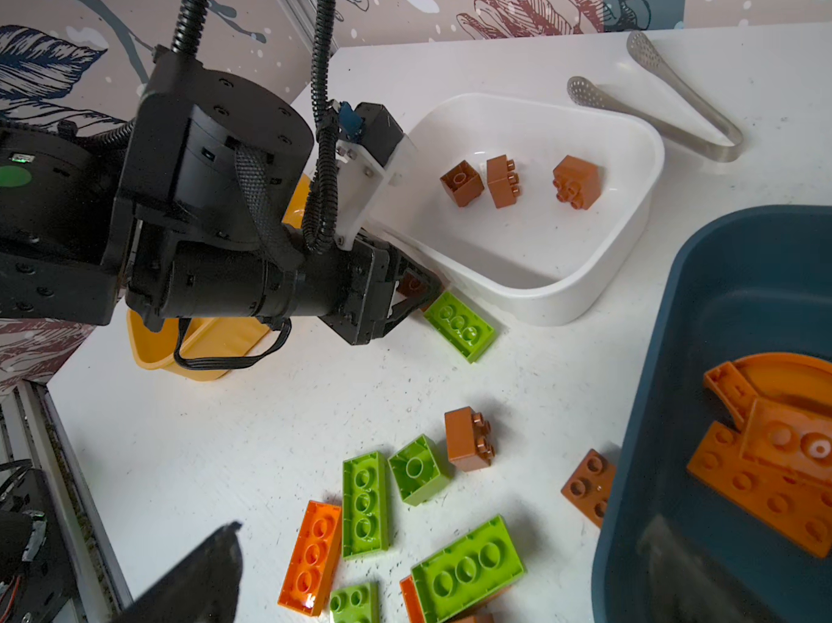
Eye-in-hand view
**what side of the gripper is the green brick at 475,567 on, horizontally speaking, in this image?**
right

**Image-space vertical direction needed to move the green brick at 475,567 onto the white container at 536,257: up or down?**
up

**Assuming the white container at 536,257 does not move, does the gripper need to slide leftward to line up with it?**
no

